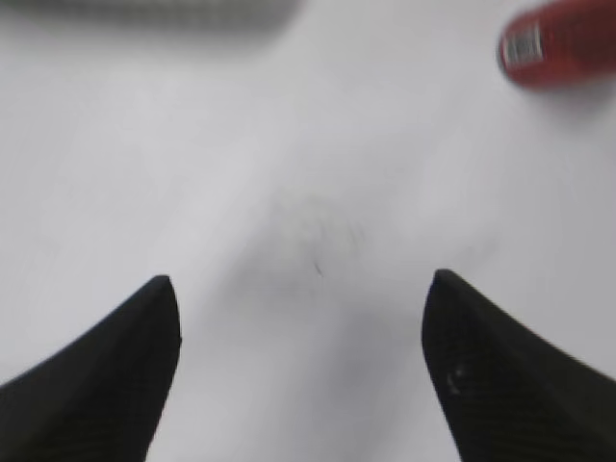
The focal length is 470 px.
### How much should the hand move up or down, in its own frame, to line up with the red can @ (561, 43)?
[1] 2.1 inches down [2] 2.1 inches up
[2]

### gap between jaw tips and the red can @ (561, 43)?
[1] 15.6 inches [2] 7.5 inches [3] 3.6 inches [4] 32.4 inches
[2]

